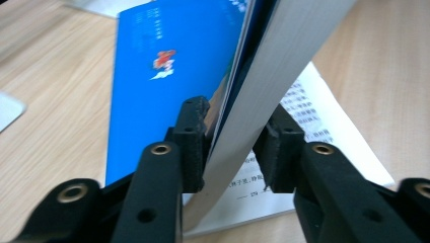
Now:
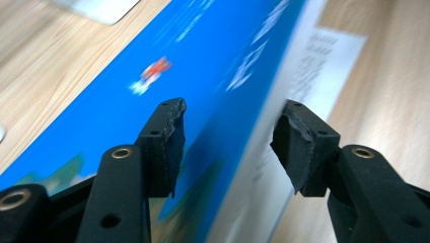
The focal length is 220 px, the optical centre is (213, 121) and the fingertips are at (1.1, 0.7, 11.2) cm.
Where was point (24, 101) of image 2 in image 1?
[43, 81]
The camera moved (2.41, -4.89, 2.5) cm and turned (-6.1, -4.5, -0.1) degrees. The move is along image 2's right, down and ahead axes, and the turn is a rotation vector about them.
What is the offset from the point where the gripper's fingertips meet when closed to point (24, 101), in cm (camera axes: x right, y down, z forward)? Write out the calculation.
In image 1: (43, 81)
Lens distortion: small
Corrected for the turn = (43, 81) rotated by (6.1, 4.5, 0.1) degrees = (65, 59)
Shift in y = 59 - 101 = -42 px
Pixels from centre = 59 - 121 = -62 px
Depth = (focal length * move down - pixels from centre * move ahead) / shift = (220 * (-4.89) - (-62) * 2.5) / (-42) = (-1075.8 - (-155)) / (-42) = -920.8 / (-42) = 21.9 cm
Right of the camera: about -19.0 cm
Down from the camera: about -2.0 cm
Offset = (right, down, depth) - fingertips = (-19.0, -2.0, 21.9) - (1.1, 0.7, 11.2) = (-20.1, -2.7, 10.7) cm
Between the fingers? no
